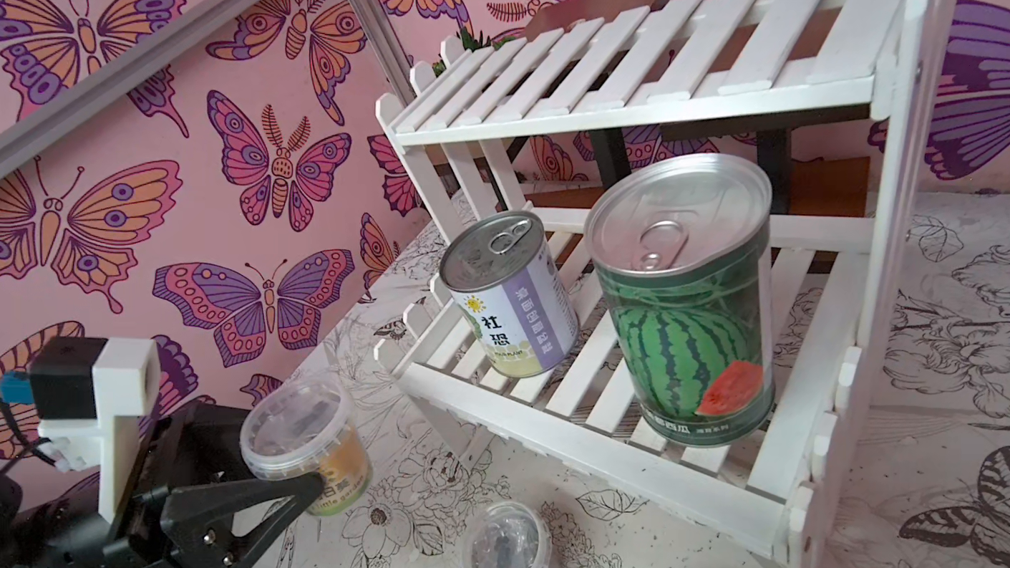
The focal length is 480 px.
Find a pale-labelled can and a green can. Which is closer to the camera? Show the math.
Pale-labelled can: pixel (499, 275), depth ≈ 29.7 cm
Green can: pixel (676, 230), depth ≈ 20.2 cm
Comparison: 20.2 < 29.7
Closer to the camera: green can
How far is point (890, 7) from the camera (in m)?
0.179
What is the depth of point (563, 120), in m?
0.251
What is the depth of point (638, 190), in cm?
22.7
